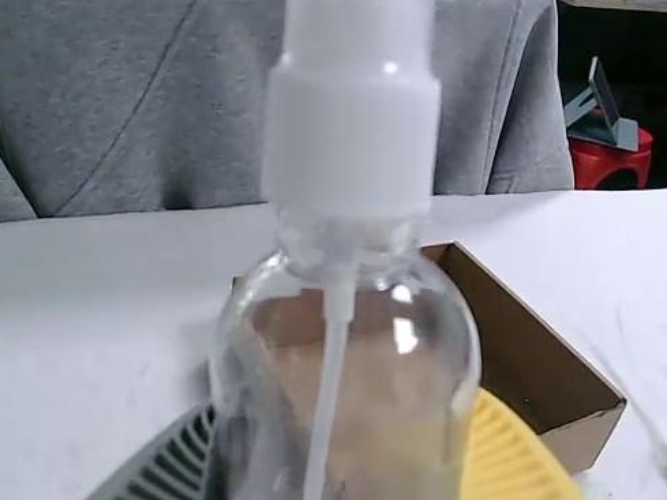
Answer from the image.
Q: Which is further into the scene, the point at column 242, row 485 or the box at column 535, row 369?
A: box at column 535, row 369
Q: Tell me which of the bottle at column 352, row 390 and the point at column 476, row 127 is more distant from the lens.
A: point at column 476, row 127
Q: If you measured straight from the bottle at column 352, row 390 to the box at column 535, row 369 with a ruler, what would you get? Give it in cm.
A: 28.1
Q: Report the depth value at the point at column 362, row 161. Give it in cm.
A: 7.0
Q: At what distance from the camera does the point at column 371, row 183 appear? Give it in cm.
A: 7.1
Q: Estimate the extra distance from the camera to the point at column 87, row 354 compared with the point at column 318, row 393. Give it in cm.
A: 27.0
